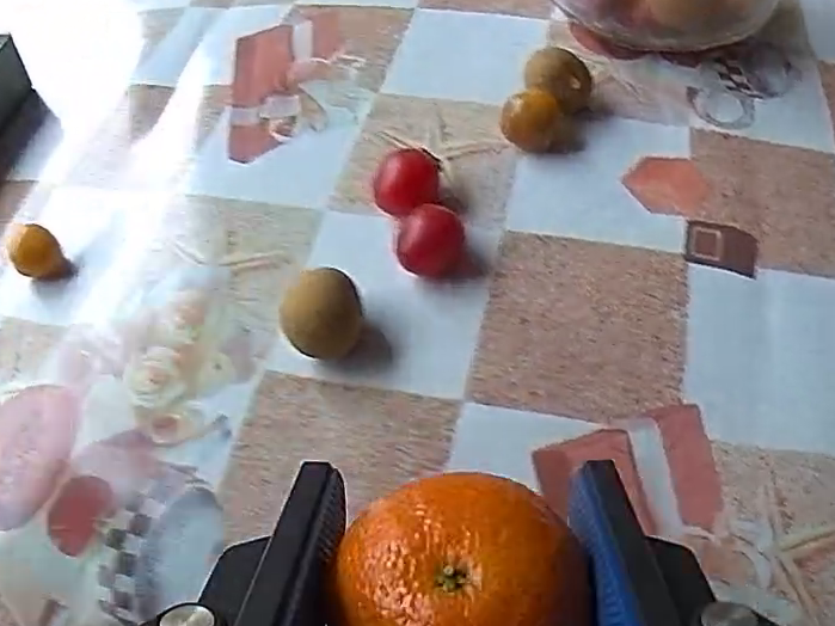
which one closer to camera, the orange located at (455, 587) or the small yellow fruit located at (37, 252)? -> orange
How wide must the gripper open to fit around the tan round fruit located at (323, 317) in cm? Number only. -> 2.5
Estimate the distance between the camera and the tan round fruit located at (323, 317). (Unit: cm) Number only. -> 20.9
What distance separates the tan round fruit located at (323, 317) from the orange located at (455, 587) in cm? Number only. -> 13.0
